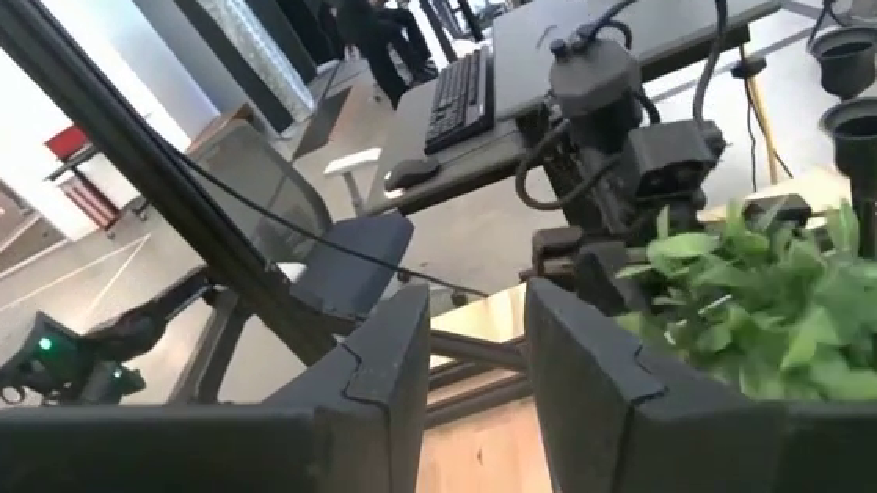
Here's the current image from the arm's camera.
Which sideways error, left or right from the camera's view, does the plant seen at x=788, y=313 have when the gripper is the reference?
right
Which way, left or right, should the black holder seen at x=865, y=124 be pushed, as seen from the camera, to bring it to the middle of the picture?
left
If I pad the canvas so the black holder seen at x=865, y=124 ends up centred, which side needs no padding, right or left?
left
